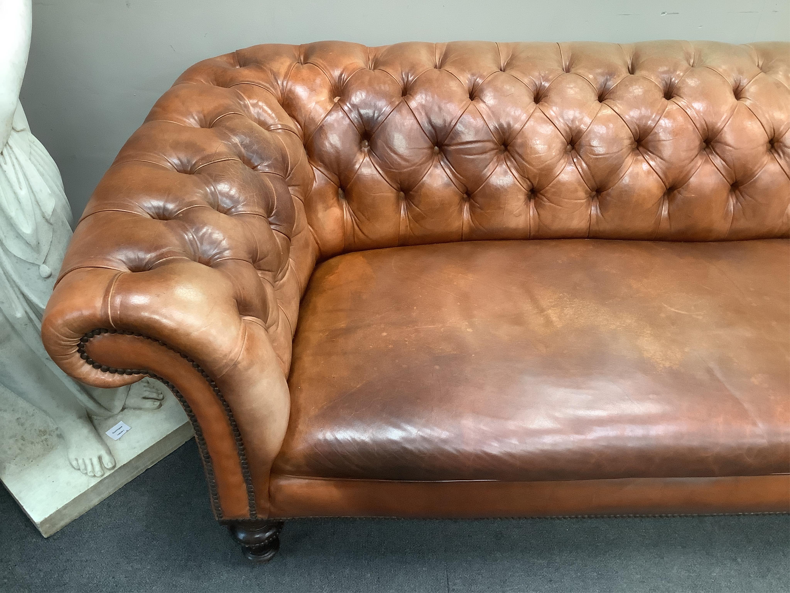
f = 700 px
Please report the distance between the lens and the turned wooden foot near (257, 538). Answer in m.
1.28m from the camera.
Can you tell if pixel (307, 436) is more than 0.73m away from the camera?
yes
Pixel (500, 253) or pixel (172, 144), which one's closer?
Should be pixel (172, 144).
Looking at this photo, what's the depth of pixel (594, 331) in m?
The depth is 1.29m.
